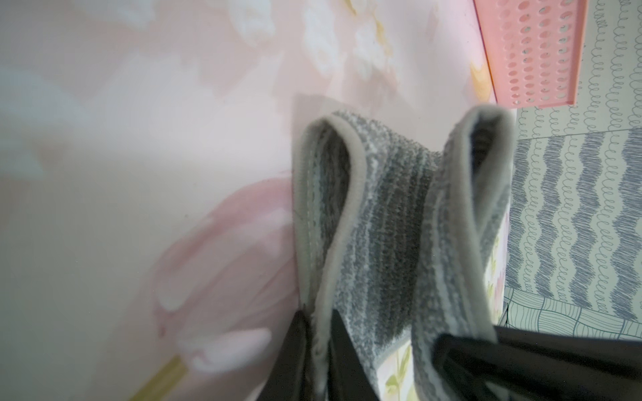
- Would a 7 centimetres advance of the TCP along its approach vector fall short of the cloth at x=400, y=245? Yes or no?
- no
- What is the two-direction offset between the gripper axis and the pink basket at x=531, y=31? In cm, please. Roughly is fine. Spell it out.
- right: twenty-four centimetres, up: thirteen centimetres
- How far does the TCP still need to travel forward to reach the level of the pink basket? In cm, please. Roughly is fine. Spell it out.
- twenty-three centimetres
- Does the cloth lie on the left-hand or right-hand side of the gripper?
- right
